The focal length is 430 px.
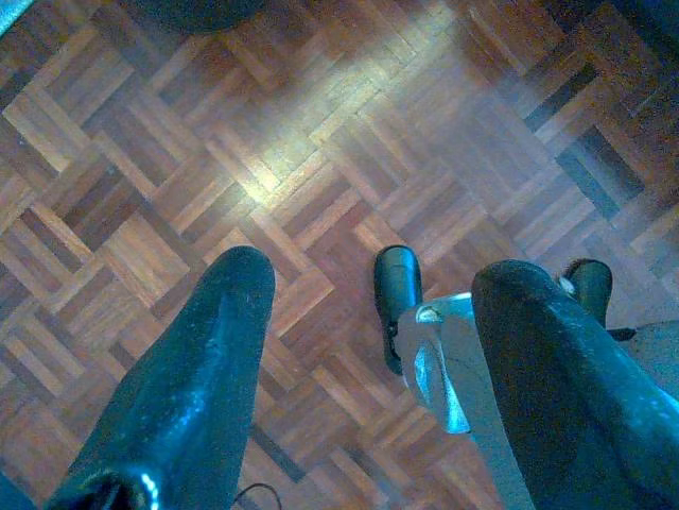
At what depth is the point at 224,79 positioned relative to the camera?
0.65 metres

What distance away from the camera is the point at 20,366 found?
730 millimetres

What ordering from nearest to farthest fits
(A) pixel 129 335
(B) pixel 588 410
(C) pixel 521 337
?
(B) pixel 588 410
(C) pixel 521 337
(A) pixel 129 335

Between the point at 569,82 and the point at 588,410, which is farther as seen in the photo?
the point at 569,82

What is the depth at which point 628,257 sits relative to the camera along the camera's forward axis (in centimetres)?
64.3

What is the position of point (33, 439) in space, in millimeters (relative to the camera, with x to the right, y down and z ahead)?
(-535, 323, 747)

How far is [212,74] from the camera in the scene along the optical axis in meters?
0.65

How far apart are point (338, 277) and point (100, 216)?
396mm

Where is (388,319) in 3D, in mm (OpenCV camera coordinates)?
(72, 95, 633)

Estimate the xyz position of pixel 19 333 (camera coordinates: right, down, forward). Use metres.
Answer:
(-0.544, 0.133, 0.726)

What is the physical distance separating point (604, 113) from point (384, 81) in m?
0.33

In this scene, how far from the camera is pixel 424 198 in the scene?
0.65 meters

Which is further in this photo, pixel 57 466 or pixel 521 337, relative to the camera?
pixel 57 466

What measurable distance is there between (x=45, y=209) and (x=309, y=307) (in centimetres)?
45.9

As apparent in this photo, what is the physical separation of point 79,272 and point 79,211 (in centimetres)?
9.9

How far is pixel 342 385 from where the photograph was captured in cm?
69.3

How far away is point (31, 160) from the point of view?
27.04 inches

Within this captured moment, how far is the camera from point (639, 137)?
62.7cm

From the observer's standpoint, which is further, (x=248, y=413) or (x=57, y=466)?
(x=57, y=466)

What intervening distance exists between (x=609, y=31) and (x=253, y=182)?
0.56m

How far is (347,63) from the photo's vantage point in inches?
24.99

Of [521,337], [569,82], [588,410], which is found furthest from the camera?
[569,82]

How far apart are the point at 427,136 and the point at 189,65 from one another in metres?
0.38
